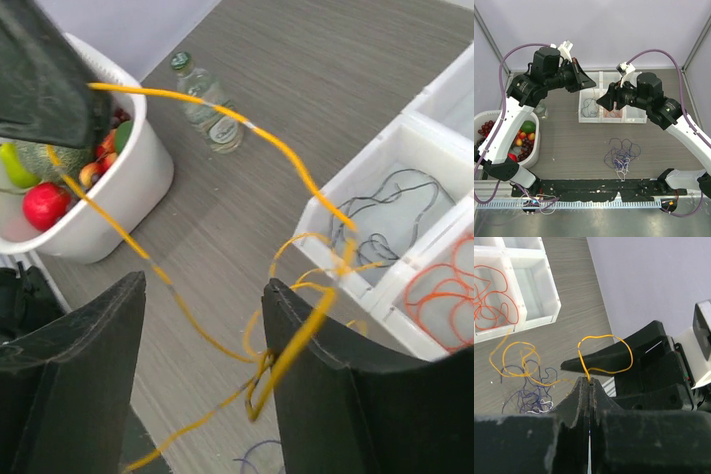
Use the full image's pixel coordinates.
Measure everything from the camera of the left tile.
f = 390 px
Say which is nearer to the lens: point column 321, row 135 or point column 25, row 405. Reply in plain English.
Looks like point column 25, row 405.
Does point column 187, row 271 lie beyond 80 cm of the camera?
No.
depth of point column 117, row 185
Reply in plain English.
Point column 117, row 185 sits about 47.9 cm away.
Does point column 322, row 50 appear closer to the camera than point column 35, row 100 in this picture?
No.
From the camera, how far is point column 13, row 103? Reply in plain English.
About 8.8 cm.
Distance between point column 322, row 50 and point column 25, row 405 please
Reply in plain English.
Around 65.3 cm.
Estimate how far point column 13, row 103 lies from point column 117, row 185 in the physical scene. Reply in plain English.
The distance is about 40.5 cm.
